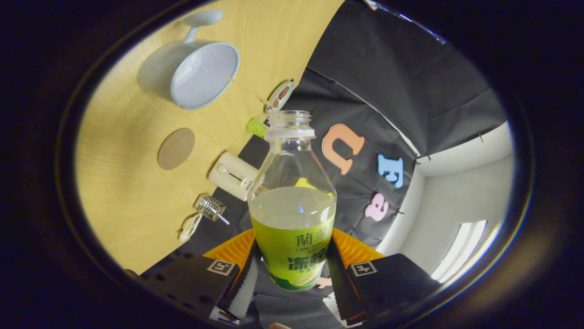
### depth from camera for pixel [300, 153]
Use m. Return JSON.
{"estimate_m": 0.096}

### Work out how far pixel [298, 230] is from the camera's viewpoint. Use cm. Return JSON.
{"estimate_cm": 8.0}

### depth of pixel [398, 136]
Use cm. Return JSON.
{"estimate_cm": 103.1}

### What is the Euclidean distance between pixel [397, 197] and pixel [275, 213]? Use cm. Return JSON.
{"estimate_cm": 135.4}

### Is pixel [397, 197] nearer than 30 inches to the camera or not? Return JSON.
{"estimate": false}

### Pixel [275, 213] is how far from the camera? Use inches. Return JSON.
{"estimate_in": 3.3}

